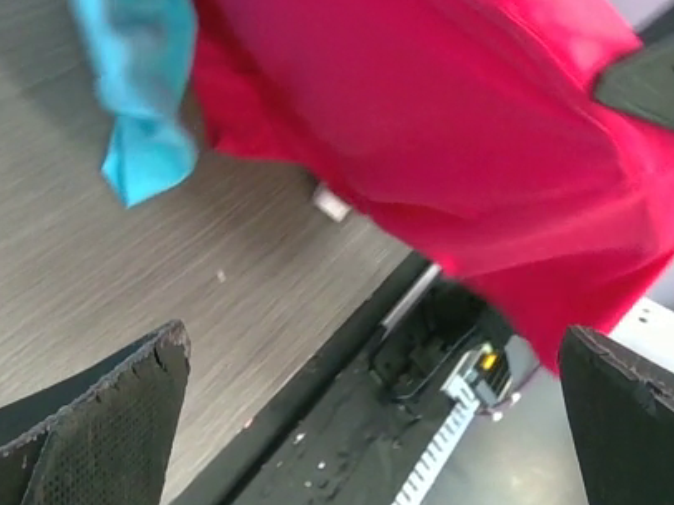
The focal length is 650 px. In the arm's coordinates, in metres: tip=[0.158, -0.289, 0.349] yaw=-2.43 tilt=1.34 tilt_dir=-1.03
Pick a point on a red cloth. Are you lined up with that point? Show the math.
Red cloth: at (417, 70)
Spot straight below the gripper: (54, 457)
Error right in the picture ~ 0.081 m
Error up in the picture ~ 0.165 m
Picture right, in the arm's axes = (cos(yaw), sin(yaw)) = (cos(-2.43), sin(-2.43)) = (-0.757, -0.653)
Picture up, in the arm's axes = (-sin(yaw), cos(yaw)) = (0.653, -0.757)
Move = error right * picture right + error up * picture up = 0.081 * (-0.757, -0.653) + 0.165 * (0.653, -0.757) = (0.046, -0.178) m
New position = tip + move = (0.158, -0.289) + (0.046, -0.178) = (0.204, -0.467) m
Length of the move = sqrt(0.046**2 + (-0.178)**2) = 0.184 m
Lined up (within 0.02 m)? 0.184 >= 0.02, so no
